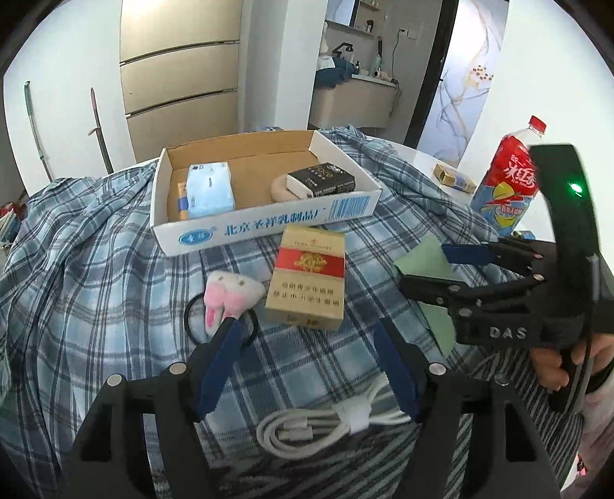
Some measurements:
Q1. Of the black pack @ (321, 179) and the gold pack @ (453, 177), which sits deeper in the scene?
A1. the gold pack

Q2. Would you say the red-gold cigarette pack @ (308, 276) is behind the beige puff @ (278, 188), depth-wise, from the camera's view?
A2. nope

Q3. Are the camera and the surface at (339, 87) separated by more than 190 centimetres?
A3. nope

